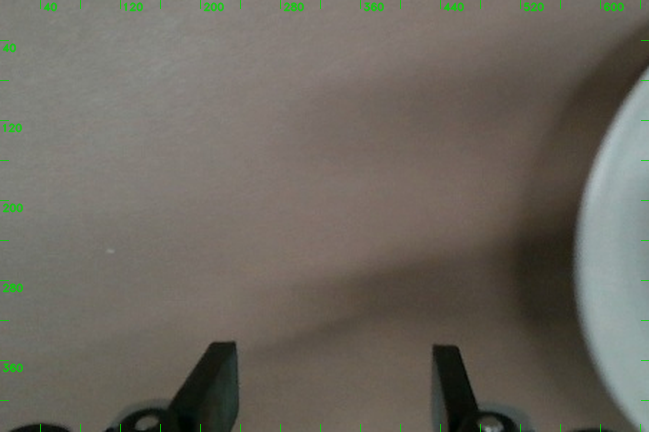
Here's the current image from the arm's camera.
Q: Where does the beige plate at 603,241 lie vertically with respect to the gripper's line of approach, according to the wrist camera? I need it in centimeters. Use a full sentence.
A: In the gripper frame, the vertical correction needed to align with the beige plate at 603,241 is 3.2 centimeters up.
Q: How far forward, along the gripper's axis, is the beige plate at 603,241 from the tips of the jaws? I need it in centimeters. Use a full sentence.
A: To be level with the beige plate at 603,241, the gripper must still advance 3.3 centimeters.
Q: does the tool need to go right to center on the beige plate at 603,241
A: yes
